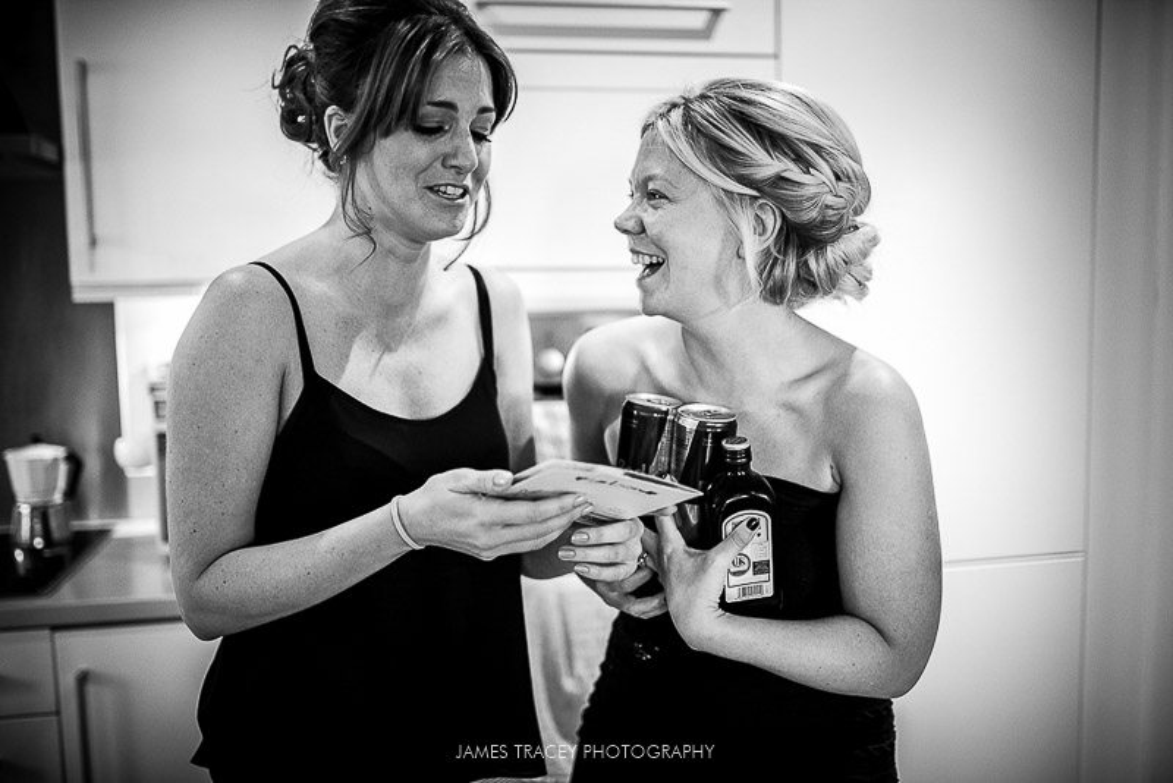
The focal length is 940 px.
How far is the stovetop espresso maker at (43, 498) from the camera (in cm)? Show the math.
Edge pixels: (37, 442), (48, 554)
True span: about 22.9 cm
Span in the image = sqrt((48 - 37)^2 + (554 - 442)^2) = 113 px
Depth = focal length * true span / span in the image = 940 * 22.9 / 113 = 190.5 cm
